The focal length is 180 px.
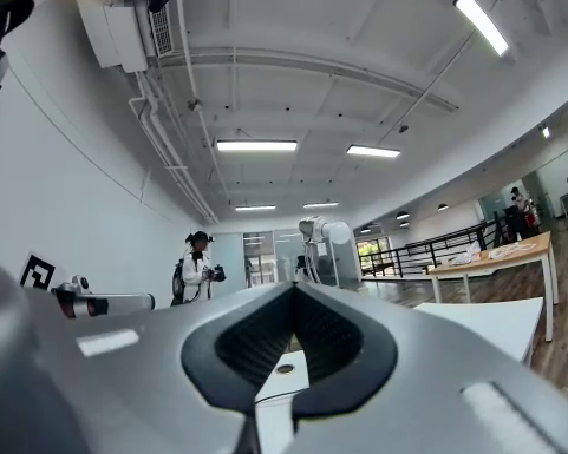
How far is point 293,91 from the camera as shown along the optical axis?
2243 mm

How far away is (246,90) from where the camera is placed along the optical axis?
7.104ft

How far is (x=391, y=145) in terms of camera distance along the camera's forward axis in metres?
3.592

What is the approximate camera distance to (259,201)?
6155 millimetres

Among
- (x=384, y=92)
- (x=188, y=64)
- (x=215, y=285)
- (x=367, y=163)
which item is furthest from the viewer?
(x=215, y=285)

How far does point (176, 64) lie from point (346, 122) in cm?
301.9

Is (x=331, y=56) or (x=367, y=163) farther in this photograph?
(x=367, y=163)

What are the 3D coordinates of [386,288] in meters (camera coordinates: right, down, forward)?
(2.674, 1.716, 4.258)

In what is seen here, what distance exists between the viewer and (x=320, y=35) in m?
1.287

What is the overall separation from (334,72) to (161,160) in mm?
3417

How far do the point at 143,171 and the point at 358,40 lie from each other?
363.5 centimetres

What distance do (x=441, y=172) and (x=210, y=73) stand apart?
15.724 ft

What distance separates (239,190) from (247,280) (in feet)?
9.581

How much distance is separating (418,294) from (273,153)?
14.684 ft

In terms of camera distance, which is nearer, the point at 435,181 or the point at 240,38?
the point at 240,38

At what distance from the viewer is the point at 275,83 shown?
207.2 centimetres

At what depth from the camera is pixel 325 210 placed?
6035mm

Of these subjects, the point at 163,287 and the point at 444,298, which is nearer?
the point at 444,298

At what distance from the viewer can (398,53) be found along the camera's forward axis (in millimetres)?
1382

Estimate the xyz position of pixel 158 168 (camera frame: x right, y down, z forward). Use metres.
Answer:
(-2.403, -1.031, 2.891)

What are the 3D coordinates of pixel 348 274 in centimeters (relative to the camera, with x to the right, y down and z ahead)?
(210.5, 160.0, 562.8)

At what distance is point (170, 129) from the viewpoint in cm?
266.7

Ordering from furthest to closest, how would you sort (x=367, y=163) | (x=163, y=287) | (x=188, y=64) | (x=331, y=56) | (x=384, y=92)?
1. (x=367, y=163)
2. (x=163, y=287)
3. (x=384, y=92)
4. (x=331, y=56)
5. (x=188, y=64)
